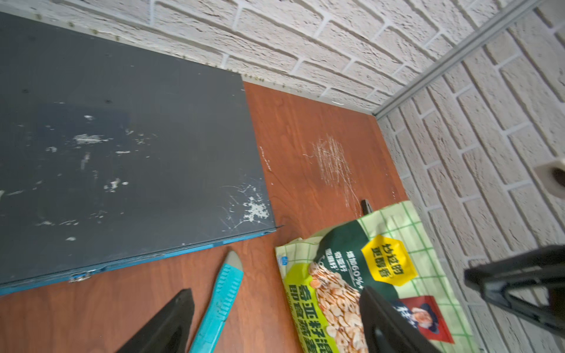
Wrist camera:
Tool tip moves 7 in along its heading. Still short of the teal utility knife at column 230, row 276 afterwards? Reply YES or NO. NO
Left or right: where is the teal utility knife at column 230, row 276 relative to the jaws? Left!
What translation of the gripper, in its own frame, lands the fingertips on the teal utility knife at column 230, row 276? 2.6 in to the left, 5.7 in down, 5.0 in forward
